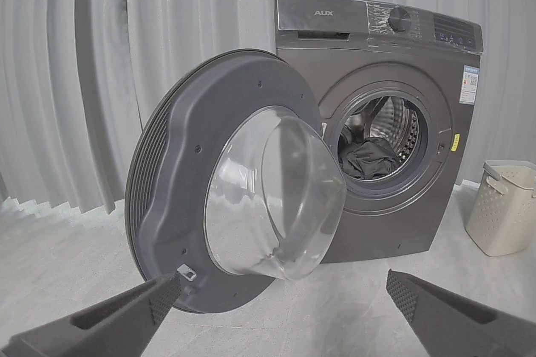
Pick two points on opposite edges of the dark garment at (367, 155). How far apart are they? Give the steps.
True size ≈ 13.1 cm
Edges: (363, 141), (374, 178)
Size in the image = √((374 - 363)² + (178 - 141)²) = 39 px
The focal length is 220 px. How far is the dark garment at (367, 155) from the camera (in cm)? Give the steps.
Distance = focal length · true size / size in the image = 220 · 13.1 / 39 = 73.9 cm
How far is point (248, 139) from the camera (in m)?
0.274
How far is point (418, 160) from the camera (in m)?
0.618
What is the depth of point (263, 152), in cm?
27.6
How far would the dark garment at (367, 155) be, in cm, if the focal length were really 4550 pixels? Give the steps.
Distance = focal length · true size / size in the image = 4550 · 13.1 / 39 = 1528.3 cm
